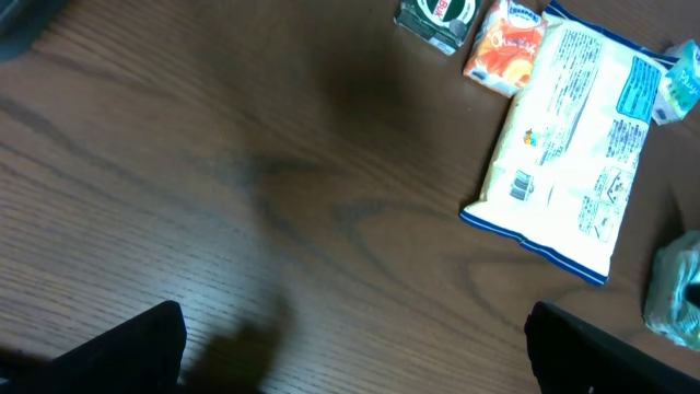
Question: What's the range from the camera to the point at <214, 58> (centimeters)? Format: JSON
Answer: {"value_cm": 27.0}

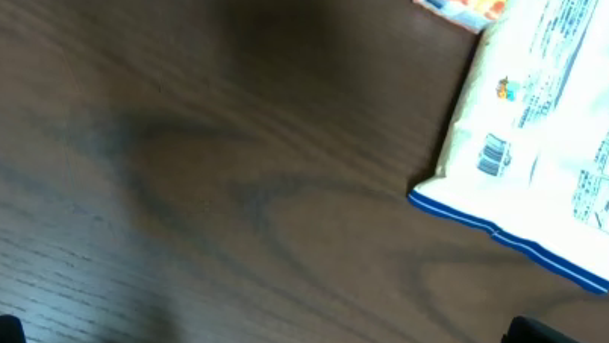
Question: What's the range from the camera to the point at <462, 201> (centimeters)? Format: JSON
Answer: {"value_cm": 30.6}

